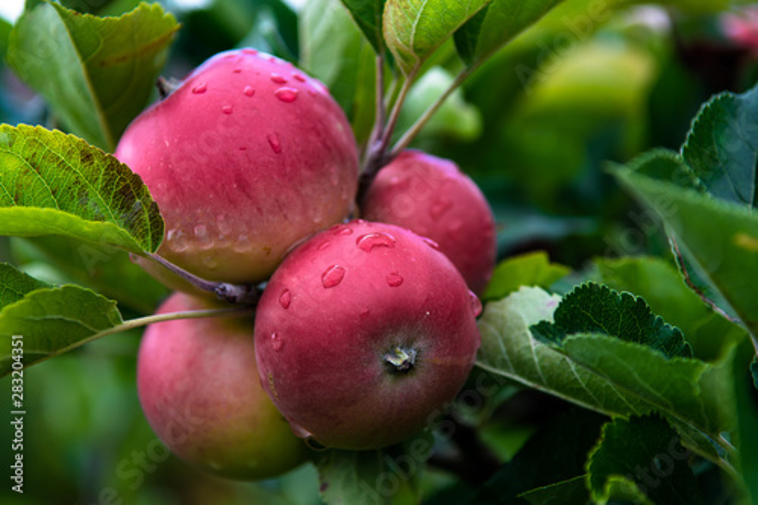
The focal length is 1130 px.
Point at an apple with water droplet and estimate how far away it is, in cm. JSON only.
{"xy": [243, 164], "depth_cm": 33.5}
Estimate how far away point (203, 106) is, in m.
0.34
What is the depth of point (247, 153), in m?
0.34
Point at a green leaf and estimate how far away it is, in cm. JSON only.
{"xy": [608, 373], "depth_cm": 31.0}
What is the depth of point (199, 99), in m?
0.34
